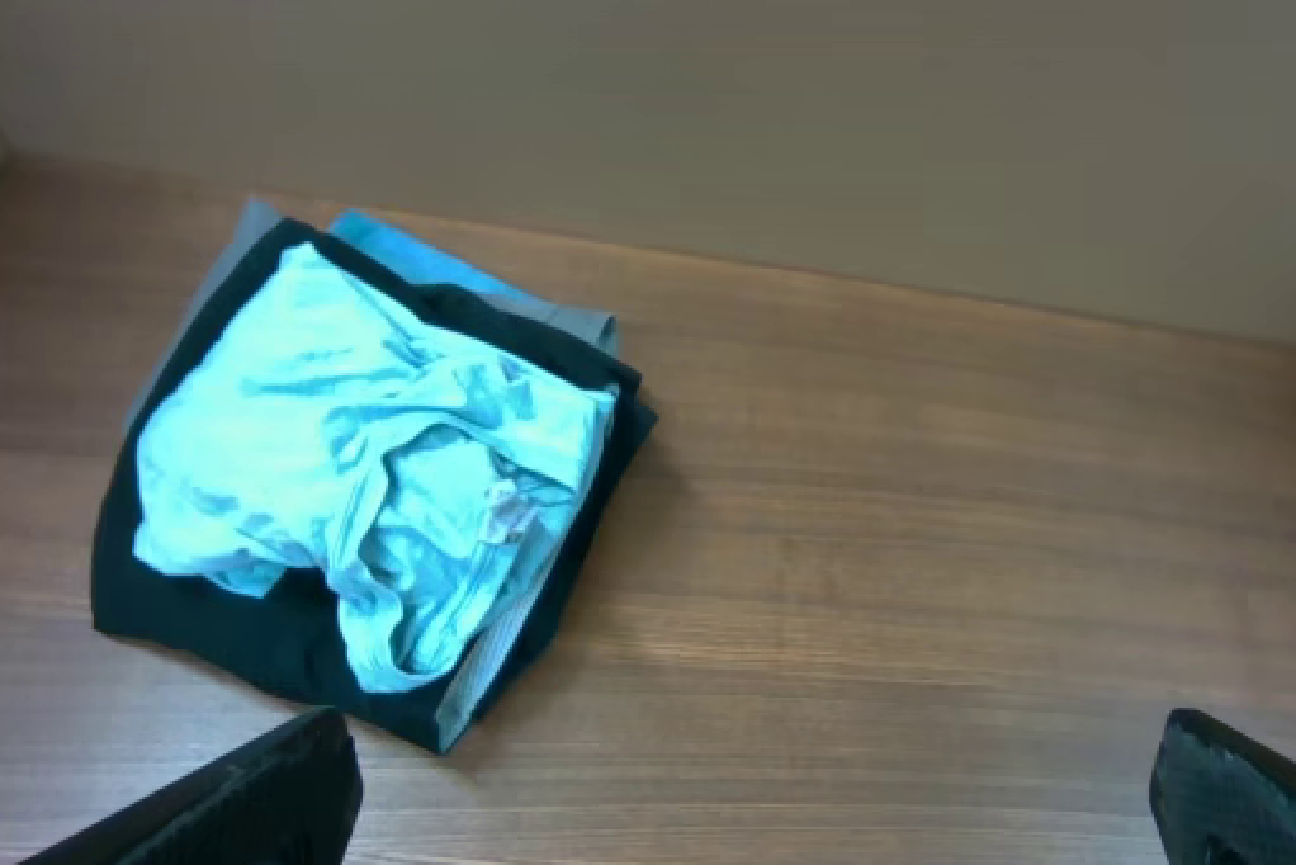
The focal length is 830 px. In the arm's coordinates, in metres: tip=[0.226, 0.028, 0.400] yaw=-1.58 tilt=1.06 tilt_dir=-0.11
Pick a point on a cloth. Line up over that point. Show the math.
Cloth: at (267, 637)
Where the gripper would land: below the picture
Error right in the picture ≈ -0.194 m
Error up in the picture ≈ 0.132 m
Picture right, in the arm's axes = (cos(yaw), sin(yaw)) = (cos(-1.58), sin(-1.58)) = (-0.009, -1.000)
Picture up, in the arm's axes = (-sin(yaw), cos(yaw)) = (1.000, -0.009)
Move = error right × picture right + error up × picture up = -0.194 × (-0.009, -1.000) + 0.132 × (1.000, -0.009) = (0.134, 0.193) m
New position = tip + move = (0.226, 0.028) + (0.134, 0.193) = (0.360, 0.221) m
Length of the move = √(0.134² + 0.193²) = 0.235 m
Lined up to begin with (within 0.02 m)? 0.235 ≥ 0.02, so no
